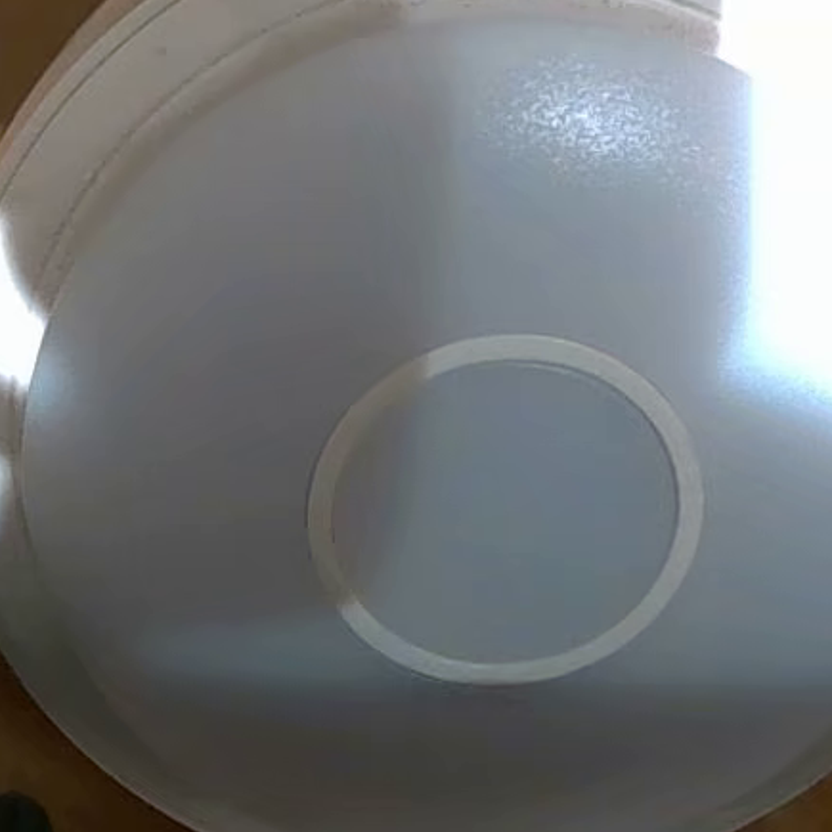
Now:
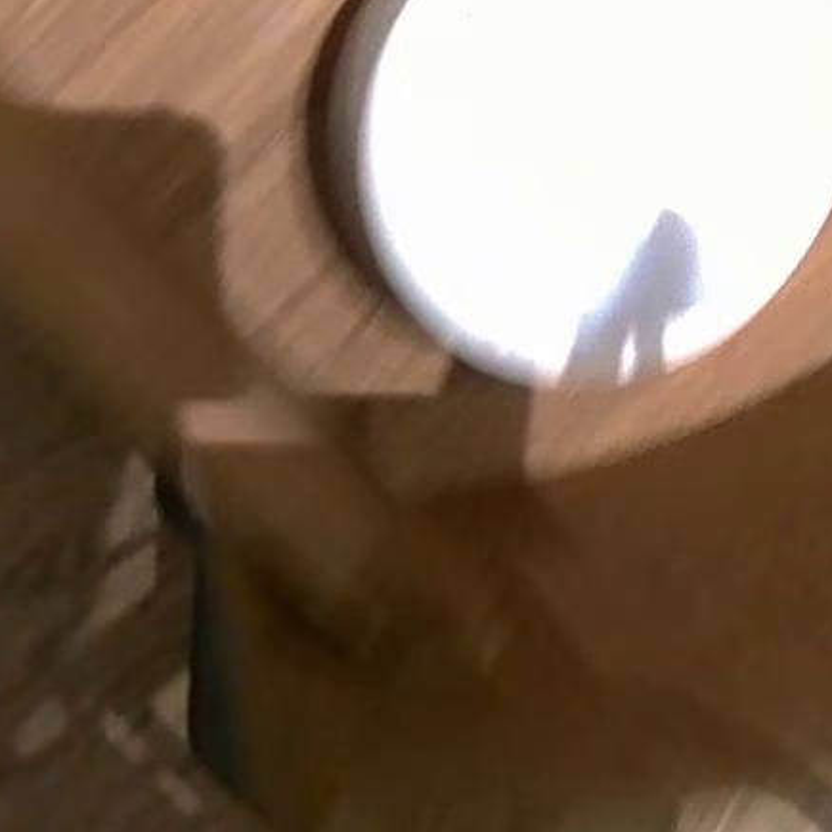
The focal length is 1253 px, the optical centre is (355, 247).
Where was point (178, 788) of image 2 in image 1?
hidden
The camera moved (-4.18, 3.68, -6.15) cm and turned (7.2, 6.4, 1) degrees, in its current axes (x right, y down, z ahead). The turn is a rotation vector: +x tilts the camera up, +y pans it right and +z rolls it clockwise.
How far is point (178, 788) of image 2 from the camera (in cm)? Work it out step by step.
In image 1: hidden, so can't triangulate
Depth ≈ 83.8 cm
